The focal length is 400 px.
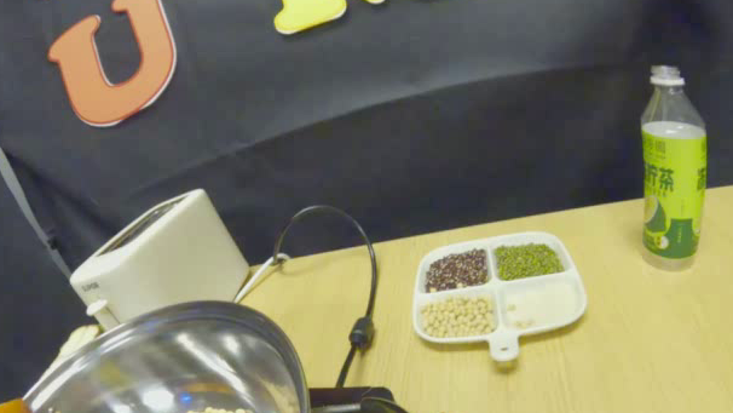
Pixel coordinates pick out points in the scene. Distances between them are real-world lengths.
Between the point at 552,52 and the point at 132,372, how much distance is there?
0.663 metres

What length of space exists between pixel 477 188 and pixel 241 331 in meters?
0.487

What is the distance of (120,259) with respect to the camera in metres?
0.329

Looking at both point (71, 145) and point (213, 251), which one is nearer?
point (213, 251)

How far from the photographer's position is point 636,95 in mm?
492

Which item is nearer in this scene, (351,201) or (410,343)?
(410,343)

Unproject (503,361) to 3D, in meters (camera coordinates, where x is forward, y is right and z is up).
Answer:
(0.262, 0.107, -0.130)

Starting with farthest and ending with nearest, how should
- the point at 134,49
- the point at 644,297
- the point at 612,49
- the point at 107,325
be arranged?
the point at 134,49, the point at 612,49, the point at 107,325, the point at 644,297

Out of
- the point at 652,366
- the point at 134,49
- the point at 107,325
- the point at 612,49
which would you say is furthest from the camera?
the point at 134,49

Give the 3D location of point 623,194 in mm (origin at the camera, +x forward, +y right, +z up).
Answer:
(556, 431, 44)

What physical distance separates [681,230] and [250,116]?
61.3cm

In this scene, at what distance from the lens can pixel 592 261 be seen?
35.2cm

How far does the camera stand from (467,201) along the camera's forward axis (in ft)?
2.022

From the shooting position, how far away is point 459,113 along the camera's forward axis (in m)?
0.568

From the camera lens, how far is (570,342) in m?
0.263

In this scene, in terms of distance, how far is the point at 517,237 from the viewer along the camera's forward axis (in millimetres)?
407

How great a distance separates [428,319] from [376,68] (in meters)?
0.426

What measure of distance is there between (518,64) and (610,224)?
11.65 inches

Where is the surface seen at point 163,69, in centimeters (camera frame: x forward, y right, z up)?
(58.1, -34.4, 28.9)

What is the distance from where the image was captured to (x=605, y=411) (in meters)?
0.191

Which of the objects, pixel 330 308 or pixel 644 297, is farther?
pixel 330 308

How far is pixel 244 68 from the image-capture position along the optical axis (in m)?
0.585

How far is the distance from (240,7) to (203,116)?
0.738 feet
